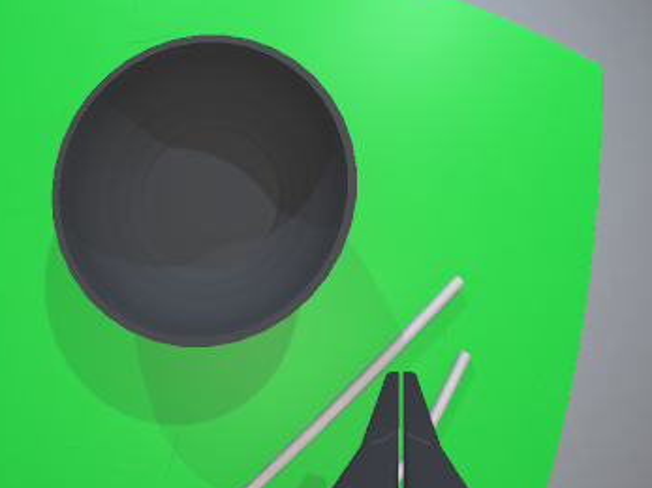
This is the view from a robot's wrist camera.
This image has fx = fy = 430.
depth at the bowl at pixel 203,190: 16 cm
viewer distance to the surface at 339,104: 17 cm
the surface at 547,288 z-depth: 18 cm
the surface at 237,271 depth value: 16 cm
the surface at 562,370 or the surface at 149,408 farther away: the surface at 562,370
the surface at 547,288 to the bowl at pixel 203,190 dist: 16 cm
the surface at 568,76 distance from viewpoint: 19 cm
